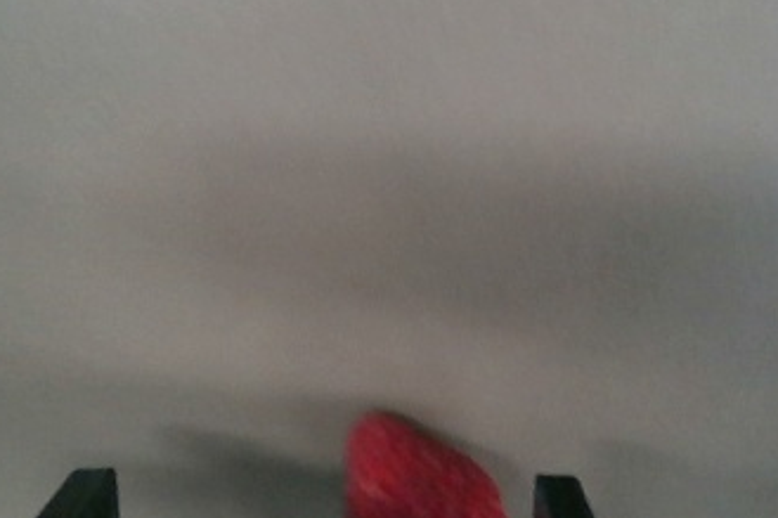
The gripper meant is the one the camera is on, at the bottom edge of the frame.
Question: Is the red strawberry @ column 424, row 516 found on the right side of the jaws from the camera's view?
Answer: Yes.

